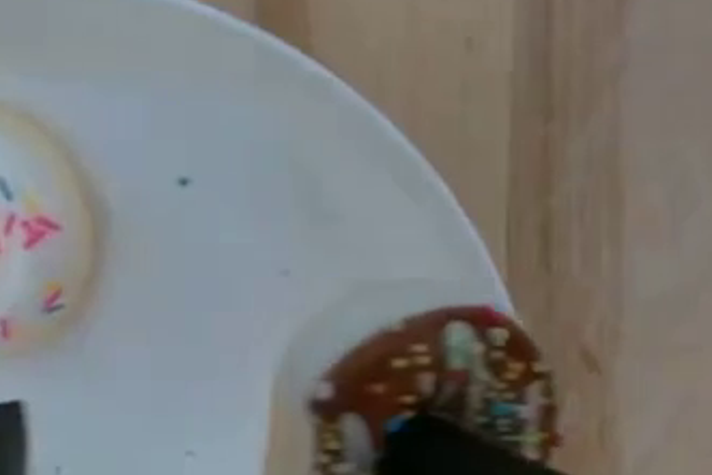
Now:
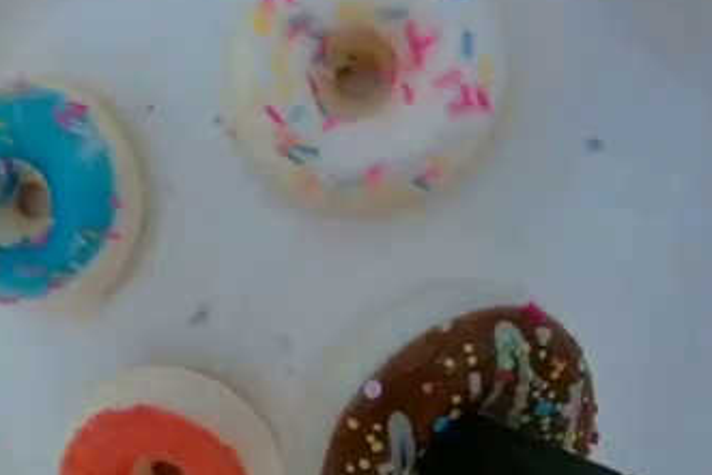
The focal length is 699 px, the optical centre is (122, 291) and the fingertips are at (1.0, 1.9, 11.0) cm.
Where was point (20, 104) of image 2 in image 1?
out of view
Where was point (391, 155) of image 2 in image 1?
[9, 304]
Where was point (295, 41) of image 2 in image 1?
out of view
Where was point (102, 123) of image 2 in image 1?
out of view
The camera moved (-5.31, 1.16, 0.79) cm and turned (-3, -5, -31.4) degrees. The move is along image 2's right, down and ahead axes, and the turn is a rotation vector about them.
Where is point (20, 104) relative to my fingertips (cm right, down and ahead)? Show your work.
Match in image 1: out of view, so can't triangulate
Depth by eye ≈ 13.9 cm
Right of the camera = (x - centre x) * depth / focal length = (20 - 122) * 13.9 / 699 = -2.0 cm
Down from the camera = (y - centre y) * depth / focal length = (104 - 291) * 13.9 / 699 = -3.7 cm
Offset = (right, down, depth) - fingertips = (-2.0, -3.7, 13.9) - (1.0, 1.9, 11.0) = (-3.0, -5.6, 2.9) cm
Between the fingers? no
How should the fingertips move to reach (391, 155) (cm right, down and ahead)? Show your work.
Match in image 1: (9, 304)
Lens distortion: small
With the camera's turn undone = (9, 304) rotated by (3, 5, 31.4) degrees = (87, 225)
Shift in x = 87 - 391 = -304 px
Pixels from centre = 87 - 122 = -35 px
Depth = (focal length * move right - pixels from centre * move ahead) / shift = (699 * (-5.31) - (-35) * 0.79) / (-304) = (-3711.69 - (-27.65)) / (-304) = -3684.04 / (-304) = 12.1 cm
Right of the camera = (x - centre x) * depth / focal length = (391 - 122) * 12.1 / 699 = 4.7 cm
Down from the camera = (y - centre y) * depth / focal length = (155 - 291) * 12.1 / 699 = -2.4 cm
Offset = (right, down, depth) - fingertips = (4.7, -2.4, 12.1) - (1.0, 1.9, 11.0) = (3.7, -4.3, 1.1) cm
Between the fingers? no
